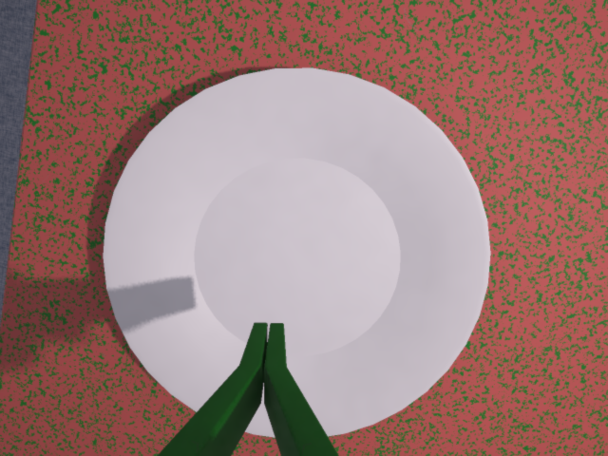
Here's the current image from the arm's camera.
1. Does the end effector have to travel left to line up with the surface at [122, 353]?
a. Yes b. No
a
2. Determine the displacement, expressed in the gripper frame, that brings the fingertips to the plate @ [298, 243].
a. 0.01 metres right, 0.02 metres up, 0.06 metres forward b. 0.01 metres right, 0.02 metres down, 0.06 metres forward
a
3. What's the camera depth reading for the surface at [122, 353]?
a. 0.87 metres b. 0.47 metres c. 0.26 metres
c
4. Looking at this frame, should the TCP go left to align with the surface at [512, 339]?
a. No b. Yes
a
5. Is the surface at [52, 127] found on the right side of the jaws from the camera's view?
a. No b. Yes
a
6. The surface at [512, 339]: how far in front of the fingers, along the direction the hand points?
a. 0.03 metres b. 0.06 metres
b
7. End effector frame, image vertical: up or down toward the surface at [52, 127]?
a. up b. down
a
